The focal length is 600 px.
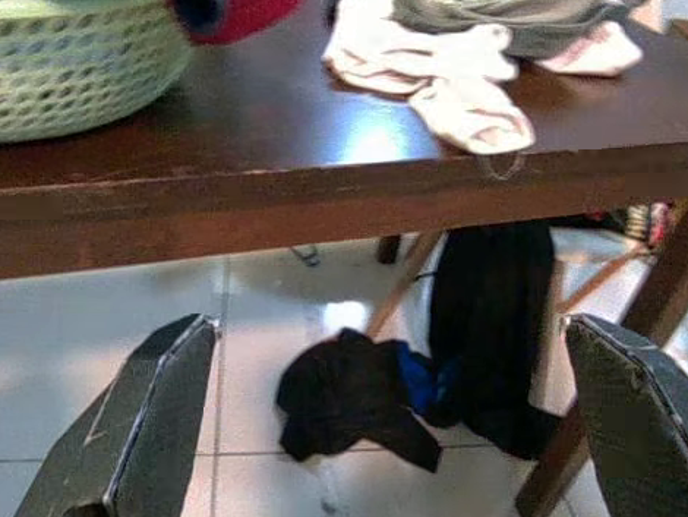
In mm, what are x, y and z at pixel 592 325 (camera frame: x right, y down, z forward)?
(45, 12, 110)

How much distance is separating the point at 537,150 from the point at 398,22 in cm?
20.3

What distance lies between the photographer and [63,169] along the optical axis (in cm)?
32.0

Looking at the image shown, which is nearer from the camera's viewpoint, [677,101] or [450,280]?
[677,101]

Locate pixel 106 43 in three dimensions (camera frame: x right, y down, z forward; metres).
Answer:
(-0.117, -0.106, 0.292)

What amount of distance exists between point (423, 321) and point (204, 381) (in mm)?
1228

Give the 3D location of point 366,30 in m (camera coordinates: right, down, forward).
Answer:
(0.020, -0.198, 0.514)

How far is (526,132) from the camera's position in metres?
0.40

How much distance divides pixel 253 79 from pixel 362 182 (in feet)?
0.45

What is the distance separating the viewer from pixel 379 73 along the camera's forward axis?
0.46 meters

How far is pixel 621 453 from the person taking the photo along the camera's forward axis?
0.297ft

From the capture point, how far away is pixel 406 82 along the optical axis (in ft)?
1.49

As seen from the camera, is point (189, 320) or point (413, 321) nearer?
point (189, 320)

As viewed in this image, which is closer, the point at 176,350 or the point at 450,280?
the point at 176,350

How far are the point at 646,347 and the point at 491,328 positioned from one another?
0.85m

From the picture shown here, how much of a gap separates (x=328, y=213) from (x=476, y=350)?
640mm

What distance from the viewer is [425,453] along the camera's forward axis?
106.3 centimetres

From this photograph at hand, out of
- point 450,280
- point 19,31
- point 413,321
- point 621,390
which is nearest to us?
point 621,390

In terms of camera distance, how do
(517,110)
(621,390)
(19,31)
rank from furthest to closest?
1. (517,110)
2. (19,31)
3. (621,390)

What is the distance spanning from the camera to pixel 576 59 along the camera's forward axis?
0.52 m

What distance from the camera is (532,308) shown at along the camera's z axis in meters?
0.89

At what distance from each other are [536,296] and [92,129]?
0.70 meters

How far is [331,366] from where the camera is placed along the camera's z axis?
1.15 meters
